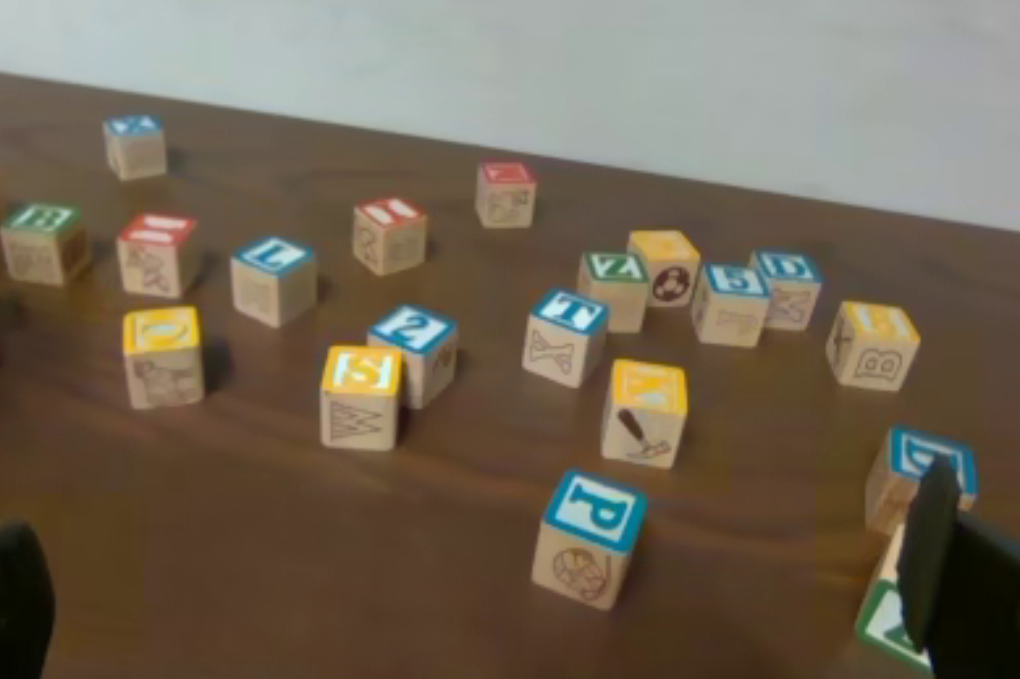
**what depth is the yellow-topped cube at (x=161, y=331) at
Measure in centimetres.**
approximately 35.4 centimetres

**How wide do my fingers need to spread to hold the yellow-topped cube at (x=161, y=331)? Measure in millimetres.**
approximately 29 millimetres

